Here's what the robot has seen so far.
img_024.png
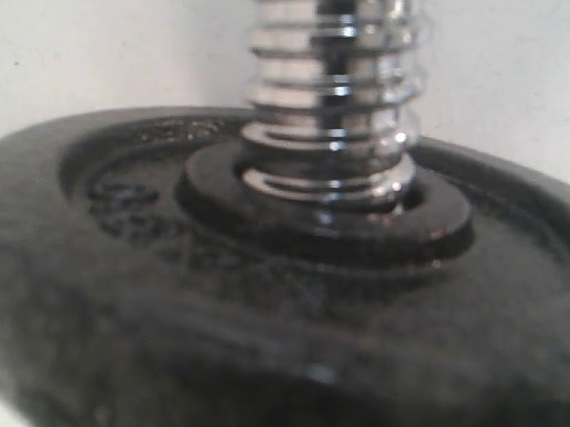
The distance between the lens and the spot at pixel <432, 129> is 12.7 centimeters.
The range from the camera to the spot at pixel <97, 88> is 11.4 centimeters.
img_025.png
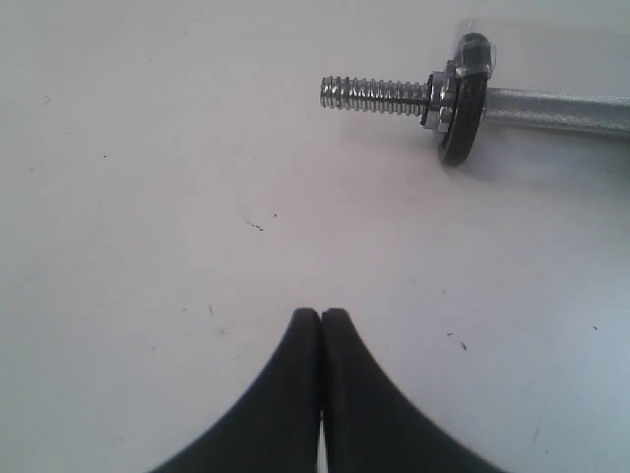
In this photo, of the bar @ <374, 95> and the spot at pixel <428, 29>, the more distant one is the spot at pixel <428, 29>.
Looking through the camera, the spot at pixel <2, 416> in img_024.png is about 14.9 centimeters away.
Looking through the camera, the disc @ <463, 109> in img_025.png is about 31.6 centimeters away.
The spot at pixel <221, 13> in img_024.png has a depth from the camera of 11.3 centimeters.
